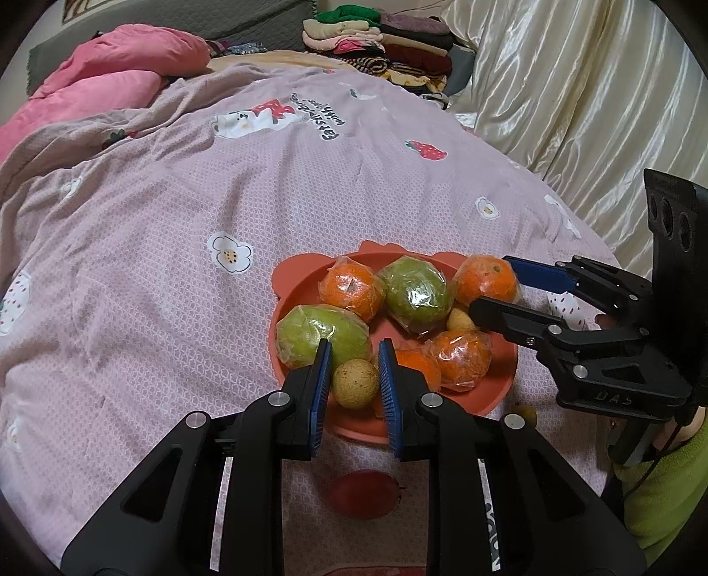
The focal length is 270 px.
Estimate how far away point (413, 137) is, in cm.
38.3
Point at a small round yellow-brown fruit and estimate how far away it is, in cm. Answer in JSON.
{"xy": [355, 380], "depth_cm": 11.2}
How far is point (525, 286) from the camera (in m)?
0.21
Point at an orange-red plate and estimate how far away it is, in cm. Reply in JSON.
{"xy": [296, 277], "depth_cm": 17.3}
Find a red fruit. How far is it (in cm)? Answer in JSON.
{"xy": [362, 495], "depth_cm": 9.9}
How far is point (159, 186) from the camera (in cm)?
18.7
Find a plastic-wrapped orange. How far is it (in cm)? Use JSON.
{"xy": [350, 285], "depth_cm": 16.0}
